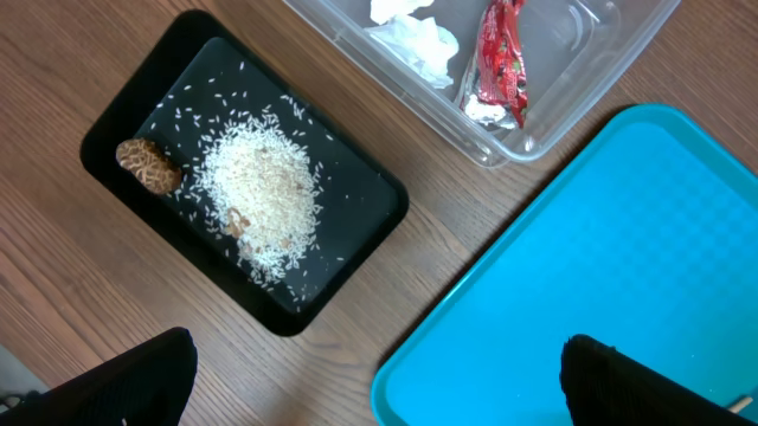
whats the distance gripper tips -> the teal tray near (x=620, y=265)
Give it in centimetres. 36.8 centimeters
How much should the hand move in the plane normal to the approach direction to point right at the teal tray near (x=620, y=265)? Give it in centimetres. 23.6 centimeters right; 13.9 centimeters down
